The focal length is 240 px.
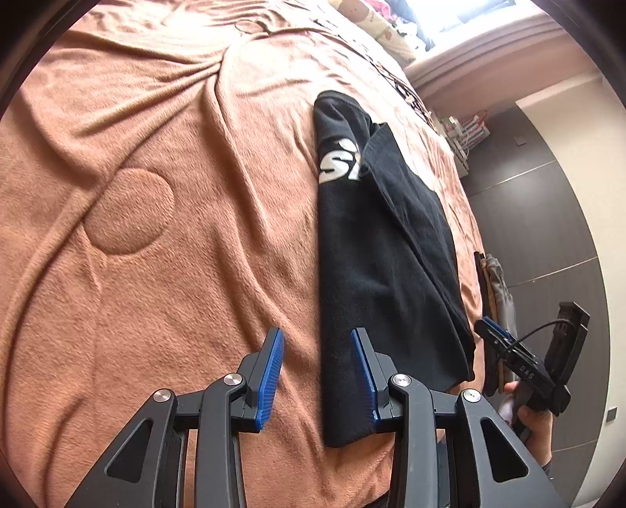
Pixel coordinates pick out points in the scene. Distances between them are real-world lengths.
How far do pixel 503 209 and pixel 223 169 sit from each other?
5.681 feet

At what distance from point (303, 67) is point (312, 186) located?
0.25 m

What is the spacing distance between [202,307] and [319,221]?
0.11m

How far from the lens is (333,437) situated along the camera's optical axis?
12.9 cm

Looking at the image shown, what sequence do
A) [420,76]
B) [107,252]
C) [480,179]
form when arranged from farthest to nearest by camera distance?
[480,179], [420,76], [107,252]

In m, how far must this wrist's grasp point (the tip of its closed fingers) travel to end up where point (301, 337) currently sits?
0.02

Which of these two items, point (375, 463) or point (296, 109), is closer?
point (375, 463)

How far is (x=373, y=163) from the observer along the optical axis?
8.28 inches

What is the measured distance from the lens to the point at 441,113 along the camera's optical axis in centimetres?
130.4

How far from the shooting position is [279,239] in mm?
154

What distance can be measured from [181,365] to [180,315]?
25 millimetres

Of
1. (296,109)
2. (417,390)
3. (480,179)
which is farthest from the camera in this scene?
(480,179)

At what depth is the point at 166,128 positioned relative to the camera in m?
0.12

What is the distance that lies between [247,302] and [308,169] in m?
0.14

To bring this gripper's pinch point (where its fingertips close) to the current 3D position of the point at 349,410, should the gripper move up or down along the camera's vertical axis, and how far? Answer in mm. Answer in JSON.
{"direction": "down", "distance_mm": 54}

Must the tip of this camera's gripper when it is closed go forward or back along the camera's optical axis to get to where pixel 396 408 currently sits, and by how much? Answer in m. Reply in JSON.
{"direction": "back", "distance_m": 0.063}

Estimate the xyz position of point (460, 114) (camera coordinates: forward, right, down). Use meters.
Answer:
(1.260, 1.093, -1.165)

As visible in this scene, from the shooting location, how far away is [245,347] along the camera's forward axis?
125 mm

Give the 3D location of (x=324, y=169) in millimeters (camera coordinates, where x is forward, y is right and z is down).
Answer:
(198, 9, -89)

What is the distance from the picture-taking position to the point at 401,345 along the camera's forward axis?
180mm

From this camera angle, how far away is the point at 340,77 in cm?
33.6

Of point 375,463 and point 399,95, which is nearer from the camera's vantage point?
point 375,463

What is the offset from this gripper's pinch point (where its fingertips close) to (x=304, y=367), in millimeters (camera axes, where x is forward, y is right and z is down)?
(14, -6, 27)

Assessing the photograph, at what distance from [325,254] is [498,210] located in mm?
1677

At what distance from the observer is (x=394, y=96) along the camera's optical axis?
466 mm

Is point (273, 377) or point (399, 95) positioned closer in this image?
point (273, 377)

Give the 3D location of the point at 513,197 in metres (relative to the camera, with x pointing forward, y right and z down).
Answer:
(1.147, 1.340, -0.489)
